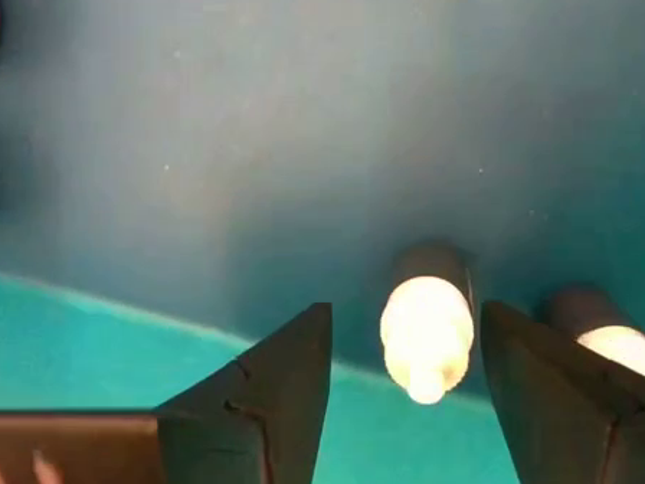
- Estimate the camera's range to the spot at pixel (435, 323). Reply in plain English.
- The camera is 84 millimeters from the spot at pixel (435, 323).
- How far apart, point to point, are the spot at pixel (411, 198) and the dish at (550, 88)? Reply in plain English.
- I can't spot any dish.
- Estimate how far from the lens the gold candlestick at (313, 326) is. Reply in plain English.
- I don't see a gold candlestick.
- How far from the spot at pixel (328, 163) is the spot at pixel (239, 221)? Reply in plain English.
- Approximately 29 millimeters.
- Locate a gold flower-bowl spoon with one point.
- The camera can't see the gold flower-bowl spoon from here.
